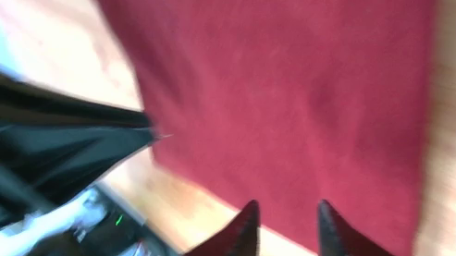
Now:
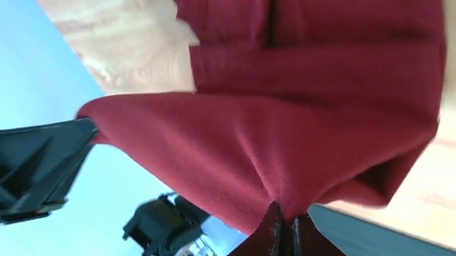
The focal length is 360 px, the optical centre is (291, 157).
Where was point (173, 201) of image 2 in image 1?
[80, 238]
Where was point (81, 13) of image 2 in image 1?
[32, 26]
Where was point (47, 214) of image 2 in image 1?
out of view
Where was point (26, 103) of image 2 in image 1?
out of view
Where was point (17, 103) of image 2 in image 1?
out of view
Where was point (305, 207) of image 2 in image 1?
on the gripper
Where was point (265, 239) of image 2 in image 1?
on the gripper
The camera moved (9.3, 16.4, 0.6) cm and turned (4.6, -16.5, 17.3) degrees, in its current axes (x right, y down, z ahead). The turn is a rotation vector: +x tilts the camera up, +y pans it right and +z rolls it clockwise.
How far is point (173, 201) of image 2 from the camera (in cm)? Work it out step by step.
In image 1: (80, 238)
Lens distortion: small
With the camera's turn undone = (80, 238) rotated by (-4.6, 16.5, -17.3) degrees = (231, 299)
Disparity in y = 299 − 201 = 98 px
Pixels from centre = 299 − 157 = 142 px
Depth = (focal length × move down − pixels from centre × move ahead) ÷ disparity = (360 × 16.4 − 142 × 0.6) ÷ 98 = (5904 − 85.2) ÷ 98 = 5818.8 ÷ 98 = 59.4 cm
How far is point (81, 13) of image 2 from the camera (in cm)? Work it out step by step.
In image 1: (32, 26)
Lens distortion: too large to triangulate
Estimated depth ≈ 50.0 cm
